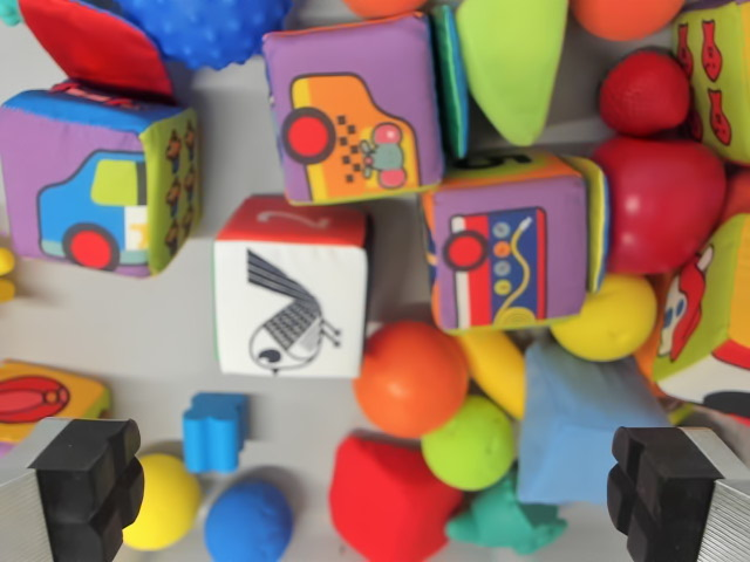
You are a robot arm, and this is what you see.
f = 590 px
In this image, the depth of the bird is roughly 308 millimeters.
The nearer to the camera, of the blue ball seen at [247, 521] and the smooth orange ball seen at [410, 378], is the smooth orange ball.
For the pale blue soft wedge versus the red soft block, the deeper object is the red soft block.
To grasp the lime green ball seen at [469, 443], the gripper must open about 60 millimeters.
